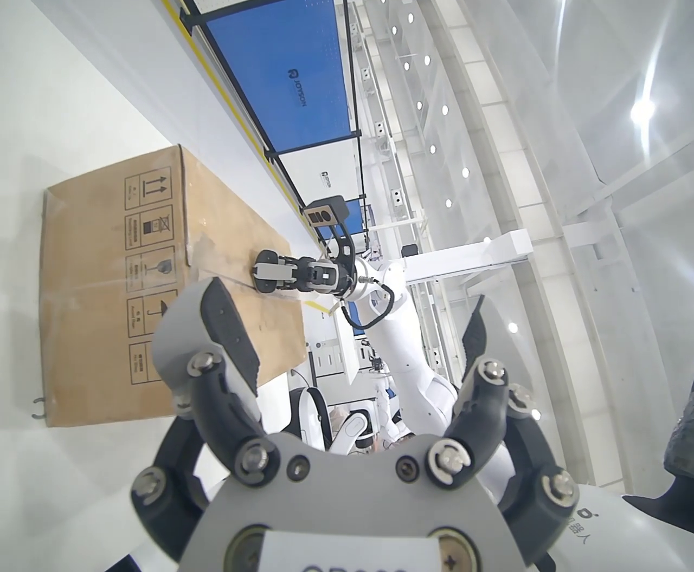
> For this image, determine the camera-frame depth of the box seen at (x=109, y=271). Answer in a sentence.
The distance from the camera to the box seen at (x=109, y=271) is 216 millimetres.
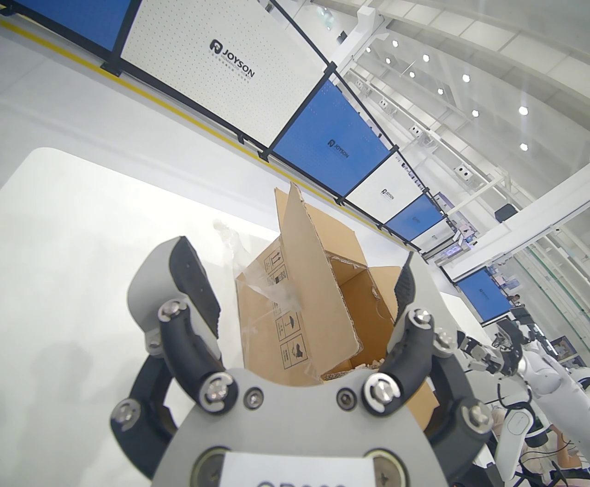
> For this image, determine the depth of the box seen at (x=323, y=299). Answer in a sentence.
The distance from the camera to the box seen at (x=323, y=299) is 247 millimetres.
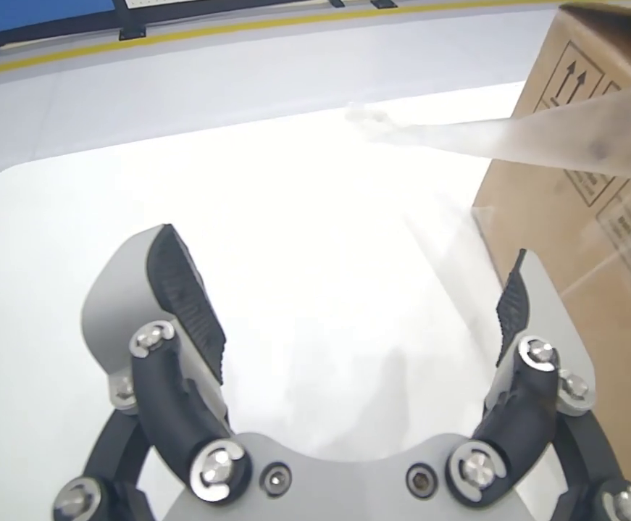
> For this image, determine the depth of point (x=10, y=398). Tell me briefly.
The distance from the camera to point (x=10, y=398) is 223 millimetres.
